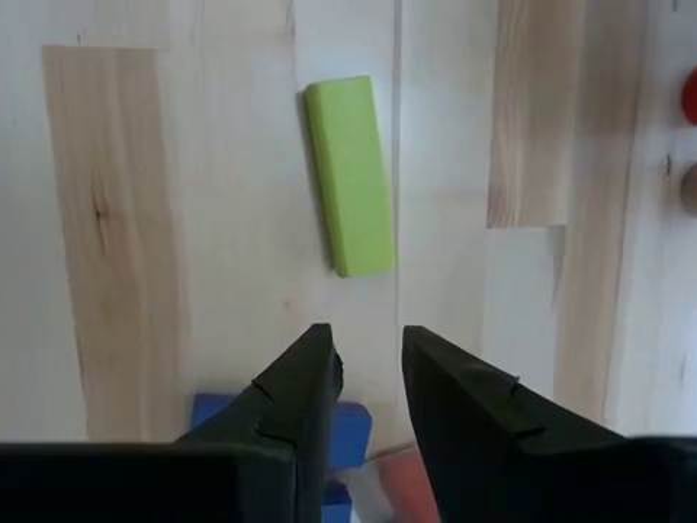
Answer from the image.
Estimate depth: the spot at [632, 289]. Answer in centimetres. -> 25 centimetres.
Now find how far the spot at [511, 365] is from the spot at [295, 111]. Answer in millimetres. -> Estimated: 161 millimetres.
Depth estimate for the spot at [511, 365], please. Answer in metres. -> Around 0.24 metres.
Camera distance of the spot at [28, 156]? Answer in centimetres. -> It's roughly 16 centimetres from the lens.
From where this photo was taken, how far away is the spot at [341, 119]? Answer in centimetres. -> The spot at [341, 119] sits about 18 centimetres away.
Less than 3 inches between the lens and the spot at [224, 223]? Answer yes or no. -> No
